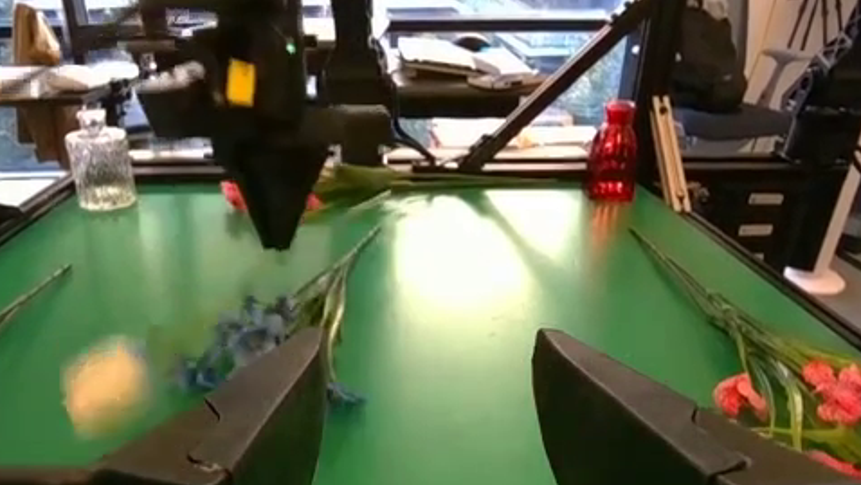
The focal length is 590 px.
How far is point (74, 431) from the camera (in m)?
0.334
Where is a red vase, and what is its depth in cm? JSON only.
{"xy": [611, 184], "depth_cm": 70.9}
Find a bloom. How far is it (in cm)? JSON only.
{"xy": [734, 383], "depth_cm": 34.9}
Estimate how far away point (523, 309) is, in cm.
46.7
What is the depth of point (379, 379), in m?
0.383
